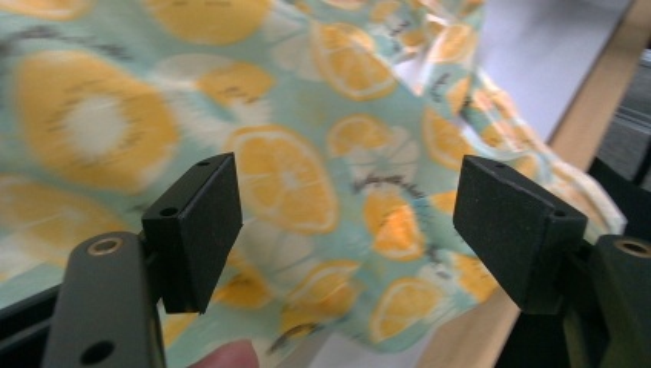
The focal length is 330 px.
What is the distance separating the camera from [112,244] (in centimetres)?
7.1

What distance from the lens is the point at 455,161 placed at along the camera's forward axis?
183 mm

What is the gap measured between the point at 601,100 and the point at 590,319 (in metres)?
0.302

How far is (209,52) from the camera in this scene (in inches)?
5.09

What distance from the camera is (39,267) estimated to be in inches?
4.09

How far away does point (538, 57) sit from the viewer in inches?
11.97

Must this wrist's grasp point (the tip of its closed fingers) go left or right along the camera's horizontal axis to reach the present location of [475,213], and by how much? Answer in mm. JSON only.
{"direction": "right", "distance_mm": 35}

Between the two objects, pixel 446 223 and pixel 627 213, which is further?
pixel 627 213

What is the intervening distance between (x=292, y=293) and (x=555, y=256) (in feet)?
0.334

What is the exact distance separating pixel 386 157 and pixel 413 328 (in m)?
0.082

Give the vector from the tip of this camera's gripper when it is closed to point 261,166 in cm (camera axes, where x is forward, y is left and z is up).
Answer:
(2.6, 3.6, 0.9)

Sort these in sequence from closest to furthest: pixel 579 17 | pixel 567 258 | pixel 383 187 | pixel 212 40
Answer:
pixel 567 258
pixel 212 40
pixel 383 187
pixel 579 17

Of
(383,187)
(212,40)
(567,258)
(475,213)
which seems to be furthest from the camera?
(383,187)

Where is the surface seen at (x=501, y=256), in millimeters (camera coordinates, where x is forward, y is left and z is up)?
(88, -47, -19)

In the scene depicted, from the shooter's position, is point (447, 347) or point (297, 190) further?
point (447, 347)

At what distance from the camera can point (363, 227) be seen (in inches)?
6.33

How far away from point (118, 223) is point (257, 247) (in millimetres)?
49

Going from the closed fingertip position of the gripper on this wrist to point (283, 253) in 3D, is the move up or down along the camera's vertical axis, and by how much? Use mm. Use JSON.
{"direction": "down", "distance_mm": 27}

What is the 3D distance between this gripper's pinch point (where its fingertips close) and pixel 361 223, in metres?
0.052

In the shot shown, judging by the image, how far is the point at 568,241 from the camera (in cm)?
7.3

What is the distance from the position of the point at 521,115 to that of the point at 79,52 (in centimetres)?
28.3

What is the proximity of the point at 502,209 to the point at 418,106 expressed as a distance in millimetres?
93

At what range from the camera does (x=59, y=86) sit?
102 mm

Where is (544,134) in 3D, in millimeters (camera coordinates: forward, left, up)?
(253, -167, 38)

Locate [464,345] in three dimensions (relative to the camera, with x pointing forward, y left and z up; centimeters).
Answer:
(18.0, -7.5, -8.8)

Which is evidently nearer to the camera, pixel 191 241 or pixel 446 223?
pixel 191 241

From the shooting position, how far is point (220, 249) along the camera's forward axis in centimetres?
9.0
